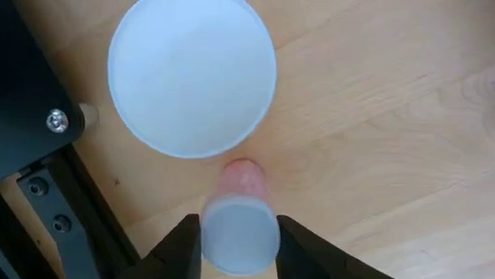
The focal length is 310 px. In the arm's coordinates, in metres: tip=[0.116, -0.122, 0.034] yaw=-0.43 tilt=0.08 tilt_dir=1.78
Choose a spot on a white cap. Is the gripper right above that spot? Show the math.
White cap: at (239, 233)
Where the gripper would land: (239, 227)
Error right in the picture ≈ 0.000 m
Error up in the picture ≈ 0.005 m
Picture right, in the arm's axes = (cos(yaw), sin(yaw)) = (cos(-0.43), sin(-0.43)) = (0.909, -0.417)
Picture up, in the arm's axes = (-sin(yaw), cos(yaw)) = (0.417, 0.909)
Move = error right · picture right + error up · picture up = 0.000 · (0.909, -0.417) + 0.005 · (0.417, 0.909) = (0.002, 0.005) m
Target = tip + move = (0.116, -0.122) + (0.002, 0.005) = (0.118, -0.117) m
Distance to move = √(0.002² + 0.005²) = 0.005 m
Lined up (within 0.02 m)? 0.005 < 0.02, so yes
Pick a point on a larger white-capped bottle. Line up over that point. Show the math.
Larger white-capped bottle: at (190, 76)
Where the gripper would land: (239, 227)
Error right in the picture ≈ -0.013 m
Error up in the picture ≈ 0.051 m
Picture right, in the arm's axes = (cos(yaw), sin(yaw)) = (cos(-0.43), sin(-0.43)) = (0.909, -0.417)
Picture up, in the arm's axes = (-sin(yaw), cos(yaw)) = (0.417, 0.909)
Move = error right · picture right + error up · picture up = -0.013 · (0.909, -0.417) + 0.051 · (0.417, 0.909) = (0.009, 0.052) m
Target = tip + move = (0.116, -0.122) + (0.009, 0.052) = (0.125, -0.070) m
Distance to move = √(0.009² + 0.052²) = 0.053 m
Lined up already (within 0.02 m)? 0.053 ≥ 0.02, so no
